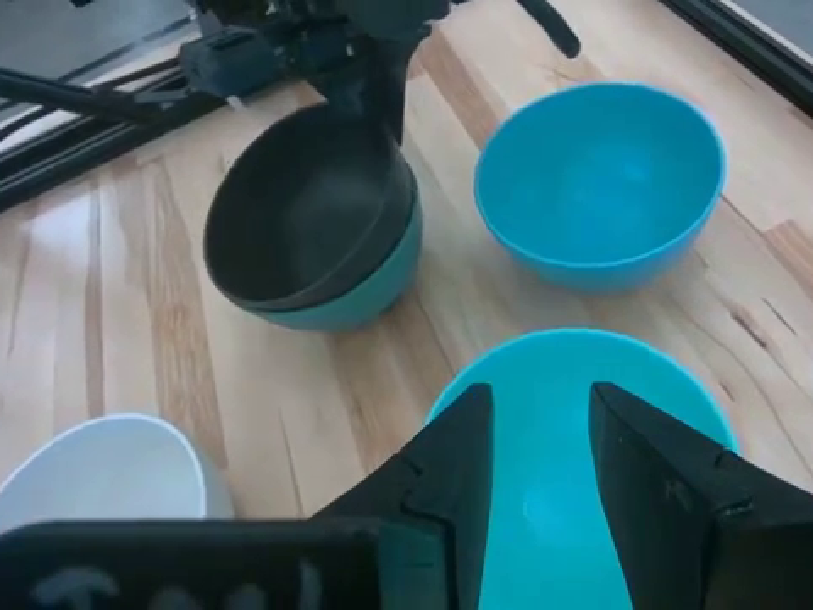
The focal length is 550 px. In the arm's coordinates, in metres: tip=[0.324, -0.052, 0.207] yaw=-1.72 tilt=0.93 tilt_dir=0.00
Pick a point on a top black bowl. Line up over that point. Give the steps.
Top black bowl: pixel (310, 209)
Where the gripper would land: (587, 552)
Error right in the image ~ -0.176 m
Error up in the image ~ 0.228 m
Image right, in the arm's axes = (cos(yaw), sin(yaw)) = (cos(-1.72), sin(-1.72)) = (-0.149, -0.989)
Image up, in the arm's axes = (-sin(yaw), cos(yaw)) = (0.989, -0.149)
Move = error right * image right + error up * image up = -0.176 * (-0.149, -0.989) + 0.228 * (0.989, -0.149) = (0.252, 0.140) m
Target = tip + move = (0.324, -0.052) + (0.252, 0.140) = (0.576, 0.088) m
Distance to move = sqrt(0.252**2 + 0.140**2) = 0.288 m
Lined up already (within 0.02 m)? 0.288 >= 0.02, so no
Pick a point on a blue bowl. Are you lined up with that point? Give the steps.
Blue bowl: pixel (600, 171)
Where the gripper would land: (587, 552)
Error right in the image ~ 0.033 m
Error up in the image ~ 0.253 m
Image right, in the arm's axes = (cos(yaw), sin(yaw)) = (cos(-1.72), sin(-1.72)) = (-0.149, -0.989)
Image up, in the arm's axes = (-sin(yaw), cos(yaw)) = (0.989, -0.149)
Move = error right * image right + error up * image up = 0.033 * (-0.149, -0.989) + 0.253 * (0.989, -0.149) = (0.245, -0.070) m
Target = tip + move = (0.324, -0.052) + (0.245, -0.070) = (0.569, -0.122) m
Distance to move = sqrt(0.245**2 + (-0.070)**2) = 0.255 m
Lined up (within 0.02 m)? 0.255 >= 0.02, so no
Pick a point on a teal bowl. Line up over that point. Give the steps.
Teal bowl: pixel (348, 312)
Where the gripper would land: (587, 552)
Error right in the image ~ -0.130 m
Error up in the image ~ 0.132 m
Image right, in the arm's axes = (cos(yaw), sin(yaw)) = (cos(-1.72), sin(-1.72)) = (-0.149, -0.989)
Image up, in the arm's axes = (-sin(yaw), cos(yaw)) = (0.989, -0.149)
Move = error right * image right + error up * image up = -0.130 * (-0.149, -0.989) + 0.132 * (0.989, -0.149) = (0.150, 0.109) m
Target = tip + move = (0.324, -0.052) + (0.150, 0.109) = (0.474, 0.057) m
Distance to move = sqrt(0.150**2 + 0.109**2) = 0.185 m
Lined up already (within 0.02 m)? 0.185 >= 0.02, so no
